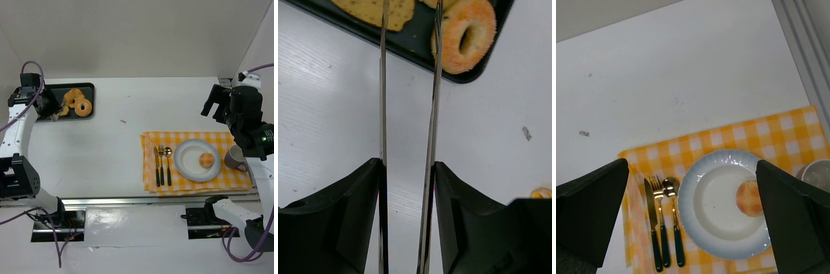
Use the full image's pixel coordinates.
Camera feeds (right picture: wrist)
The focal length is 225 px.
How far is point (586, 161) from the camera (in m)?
0.556
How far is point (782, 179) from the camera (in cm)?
10.4
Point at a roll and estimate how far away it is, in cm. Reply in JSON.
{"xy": [749, 198], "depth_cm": 41.5}
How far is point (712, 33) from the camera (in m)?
0.576
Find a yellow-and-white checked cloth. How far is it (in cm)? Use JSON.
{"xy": [769, 131], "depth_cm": 47.4}
